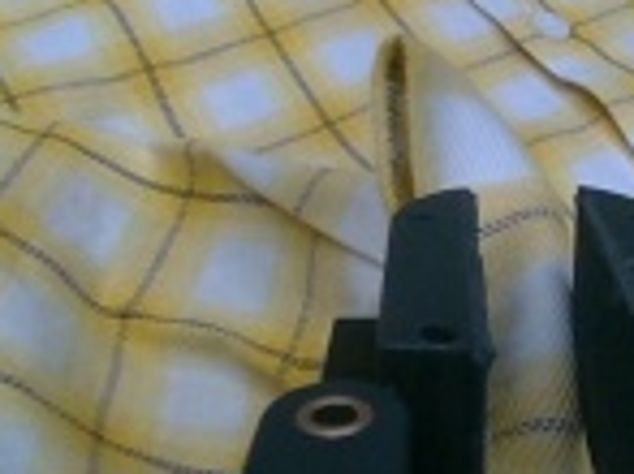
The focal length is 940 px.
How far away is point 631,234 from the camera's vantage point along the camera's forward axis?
9.2cm

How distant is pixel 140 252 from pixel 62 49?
5.9 cm

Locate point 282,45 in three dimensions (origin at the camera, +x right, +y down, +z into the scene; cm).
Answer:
(-0.7, -4.4, 21.8)

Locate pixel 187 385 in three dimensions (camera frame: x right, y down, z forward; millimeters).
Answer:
(-20, 24, 155)

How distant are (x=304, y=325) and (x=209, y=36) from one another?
83 mm

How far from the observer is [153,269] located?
172 mm

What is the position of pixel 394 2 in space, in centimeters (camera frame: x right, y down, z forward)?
(2.0, -5.8, 22.8)

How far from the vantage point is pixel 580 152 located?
199mm

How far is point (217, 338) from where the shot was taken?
0.163 metres

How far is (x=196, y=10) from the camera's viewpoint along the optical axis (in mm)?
220

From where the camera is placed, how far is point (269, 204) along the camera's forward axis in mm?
177

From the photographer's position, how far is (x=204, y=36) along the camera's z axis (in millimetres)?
215

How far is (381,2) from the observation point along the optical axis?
0.748 ft

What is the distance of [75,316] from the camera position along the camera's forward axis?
0.161 meters
